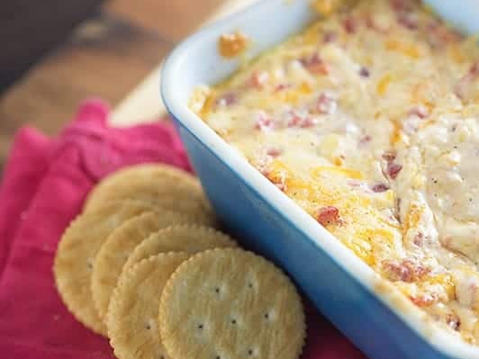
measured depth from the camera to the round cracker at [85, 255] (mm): 444
